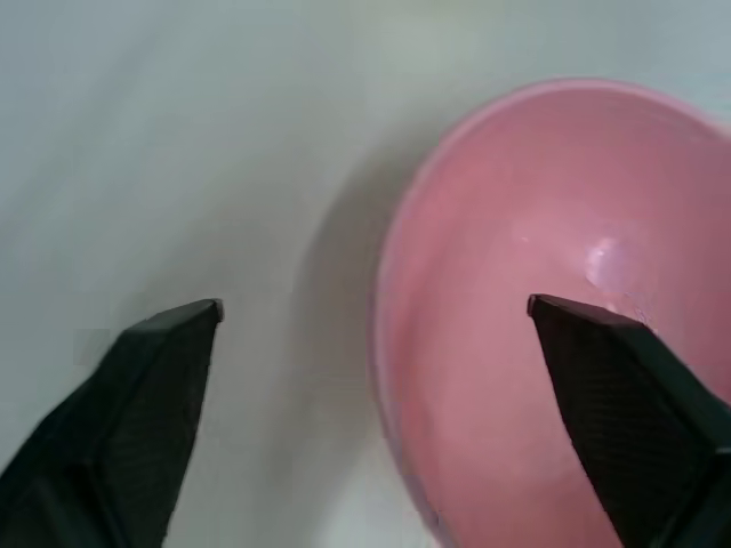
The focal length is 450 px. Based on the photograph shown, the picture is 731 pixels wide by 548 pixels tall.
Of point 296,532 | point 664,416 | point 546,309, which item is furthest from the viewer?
point 296,532

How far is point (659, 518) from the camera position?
6.3 centimetres

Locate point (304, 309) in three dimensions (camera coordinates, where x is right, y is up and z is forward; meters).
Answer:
(-0.018, -0.012, 0.144)

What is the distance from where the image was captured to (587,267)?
14.9cm

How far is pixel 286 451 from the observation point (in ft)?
0.431

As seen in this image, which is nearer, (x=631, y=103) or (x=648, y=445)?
(x=648, y=445)

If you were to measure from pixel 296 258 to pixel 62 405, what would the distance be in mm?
92

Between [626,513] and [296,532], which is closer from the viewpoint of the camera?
[626,513]

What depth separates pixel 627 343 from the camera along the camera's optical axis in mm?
69

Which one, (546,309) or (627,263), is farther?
(627,263)

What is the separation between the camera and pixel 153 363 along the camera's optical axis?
6.6 cm

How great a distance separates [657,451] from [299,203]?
120mm

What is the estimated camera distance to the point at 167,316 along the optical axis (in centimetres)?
8.7

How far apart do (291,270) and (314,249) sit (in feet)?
0.034

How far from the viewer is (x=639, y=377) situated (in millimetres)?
65

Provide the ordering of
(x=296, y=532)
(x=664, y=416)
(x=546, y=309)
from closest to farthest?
(x=664, y=416)
(x=546, y=309)
(x=296, y=532)

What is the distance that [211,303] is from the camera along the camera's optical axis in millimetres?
99

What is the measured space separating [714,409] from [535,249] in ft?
0.282

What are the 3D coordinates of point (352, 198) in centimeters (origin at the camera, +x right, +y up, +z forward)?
(-0.2, 2.6, 15.6)

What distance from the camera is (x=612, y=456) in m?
0.073

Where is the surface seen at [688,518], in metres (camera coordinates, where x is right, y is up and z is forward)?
(0.044, -0.033, 0.059)

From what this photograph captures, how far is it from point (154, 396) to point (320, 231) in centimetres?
9.3
